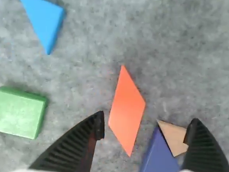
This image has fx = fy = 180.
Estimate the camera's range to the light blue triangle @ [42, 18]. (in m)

0.131 m

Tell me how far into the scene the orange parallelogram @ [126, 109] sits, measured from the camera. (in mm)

143 mm

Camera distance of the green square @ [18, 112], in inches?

5.6 in

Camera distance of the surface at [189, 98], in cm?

14.9 cm

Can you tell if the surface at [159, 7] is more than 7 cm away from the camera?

yes

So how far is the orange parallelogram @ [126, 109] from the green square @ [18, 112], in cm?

8.6 cm

